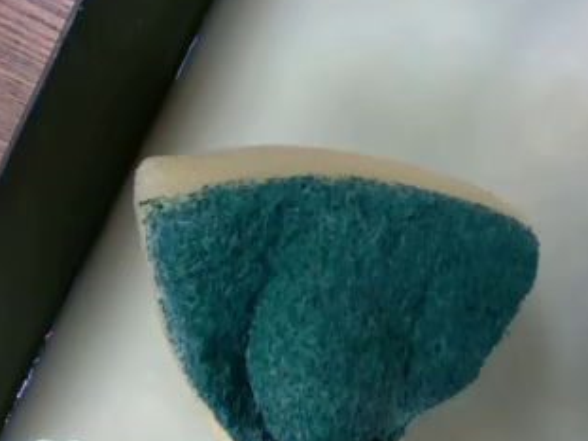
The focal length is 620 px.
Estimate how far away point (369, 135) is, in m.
0.14
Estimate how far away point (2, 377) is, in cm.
13.6
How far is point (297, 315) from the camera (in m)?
0.09
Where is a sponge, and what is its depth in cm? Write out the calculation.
Position in the image: (343, 275)
Endpoints: (143, 231), (426, 410)
Apparent span = √((426 - 143)² + (410 - 231)²) = 335 px
Real span ≈ 5.2 cm
Distance = focal length · real span / apparent span = 620 · 5.2 / 335 = 9.6 cm
